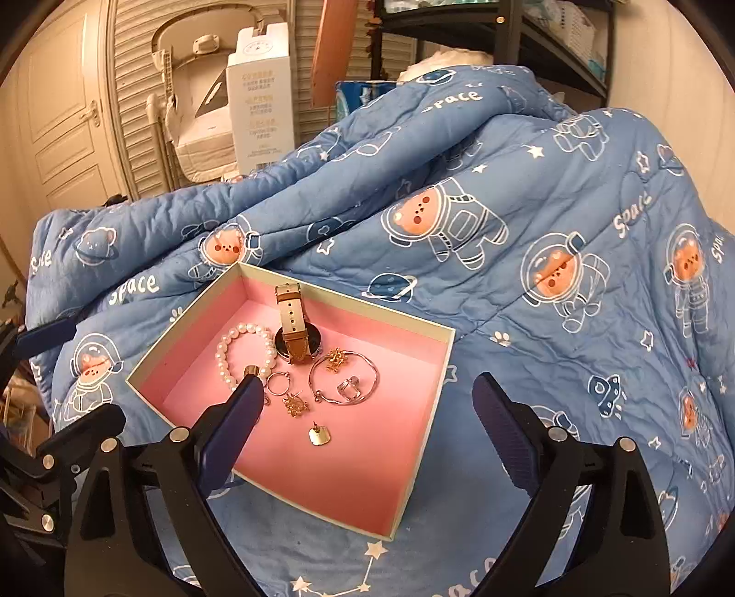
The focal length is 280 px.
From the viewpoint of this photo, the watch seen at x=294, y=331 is 19 cm away.
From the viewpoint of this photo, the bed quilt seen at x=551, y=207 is 20 cm away.
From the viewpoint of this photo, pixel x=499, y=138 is 25 cm away.
